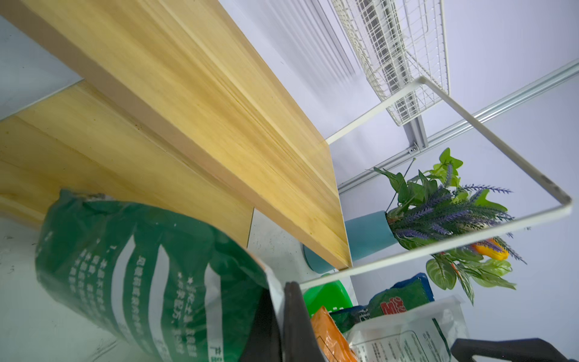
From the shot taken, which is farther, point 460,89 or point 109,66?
point 460,89

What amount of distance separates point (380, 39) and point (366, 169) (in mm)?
501

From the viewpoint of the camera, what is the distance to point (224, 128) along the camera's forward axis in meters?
0.134

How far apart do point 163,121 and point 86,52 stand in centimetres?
3.5

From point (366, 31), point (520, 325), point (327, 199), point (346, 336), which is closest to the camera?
point (327, 199)

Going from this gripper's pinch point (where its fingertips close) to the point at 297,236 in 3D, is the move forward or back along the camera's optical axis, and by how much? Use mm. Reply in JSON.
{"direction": "forward", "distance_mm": 64}

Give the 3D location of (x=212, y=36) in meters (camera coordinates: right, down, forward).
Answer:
(-0.064, -0.115, 0.177)

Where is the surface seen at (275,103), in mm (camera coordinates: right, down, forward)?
(-11, -79, 228)

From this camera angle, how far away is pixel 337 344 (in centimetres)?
22.7

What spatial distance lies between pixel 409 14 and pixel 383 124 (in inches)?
11.18

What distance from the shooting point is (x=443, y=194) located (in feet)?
1.278

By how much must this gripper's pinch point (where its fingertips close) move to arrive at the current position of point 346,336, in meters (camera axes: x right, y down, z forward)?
(0.082, 0.149, 0.178)

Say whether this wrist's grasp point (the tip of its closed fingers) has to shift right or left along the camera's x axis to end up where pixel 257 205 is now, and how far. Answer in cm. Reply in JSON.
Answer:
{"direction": "left", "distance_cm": 1.9}

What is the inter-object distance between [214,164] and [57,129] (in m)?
0.215

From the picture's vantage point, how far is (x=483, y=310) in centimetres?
53.2

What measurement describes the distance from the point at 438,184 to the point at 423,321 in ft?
0.889

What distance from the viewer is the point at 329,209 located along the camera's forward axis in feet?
0.721

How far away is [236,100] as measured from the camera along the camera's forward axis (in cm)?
16.1

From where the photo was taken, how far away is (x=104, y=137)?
0.238 meters

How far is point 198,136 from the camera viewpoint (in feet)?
0.365

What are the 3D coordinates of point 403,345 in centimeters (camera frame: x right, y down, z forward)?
(14.3, 19.1, 24.7)

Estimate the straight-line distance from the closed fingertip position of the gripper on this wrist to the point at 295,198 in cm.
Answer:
8.1

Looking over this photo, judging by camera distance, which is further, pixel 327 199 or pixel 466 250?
pixel 466 250

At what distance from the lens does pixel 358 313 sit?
323mm

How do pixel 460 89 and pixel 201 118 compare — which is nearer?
pixel 201 118

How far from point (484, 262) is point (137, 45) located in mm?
492

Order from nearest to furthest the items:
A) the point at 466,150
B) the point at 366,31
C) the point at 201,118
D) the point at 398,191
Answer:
1. the point at 201,118
2. the point at 366,31
3. the point at 398,191
4. the point at 466,150
